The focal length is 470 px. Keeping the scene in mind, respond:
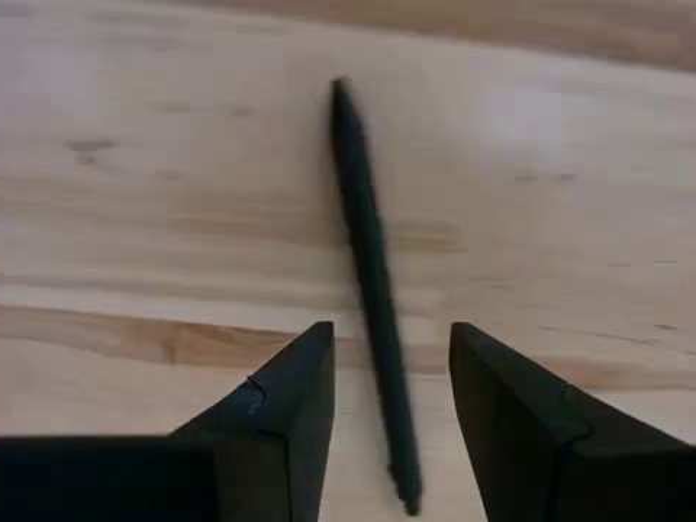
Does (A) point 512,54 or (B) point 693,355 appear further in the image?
(B) point 693,355

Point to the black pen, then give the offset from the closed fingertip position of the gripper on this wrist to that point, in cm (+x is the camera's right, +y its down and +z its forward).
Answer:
(370,283), offset (-0.5, -1.3, 3.2)

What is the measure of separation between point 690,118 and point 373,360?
0.116 metres

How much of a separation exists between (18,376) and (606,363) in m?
0.195

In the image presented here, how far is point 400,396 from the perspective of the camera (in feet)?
0.507

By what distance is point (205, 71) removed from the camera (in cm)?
12.2

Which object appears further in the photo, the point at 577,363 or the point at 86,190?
the point at 577,363

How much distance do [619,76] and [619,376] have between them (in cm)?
9.8

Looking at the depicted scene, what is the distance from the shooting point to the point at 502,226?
0.139 meters

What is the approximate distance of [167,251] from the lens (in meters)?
0.139

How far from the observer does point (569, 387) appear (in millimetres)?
72

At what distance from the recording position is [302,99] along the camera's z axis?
0.125 metres

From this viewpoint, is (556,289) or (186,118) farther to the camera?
(556,289)

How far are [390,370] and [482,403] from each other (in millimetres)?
69

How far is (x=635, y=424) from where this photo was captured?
61 millimetres

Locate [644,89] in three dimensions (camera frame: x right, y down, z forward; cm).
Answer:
(8.1, -4.7, 12.6)

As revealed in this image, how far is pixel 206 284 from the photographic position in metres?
0.143

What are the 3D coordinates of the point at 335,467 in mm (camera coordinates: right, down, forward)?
(-4, 75, 169)
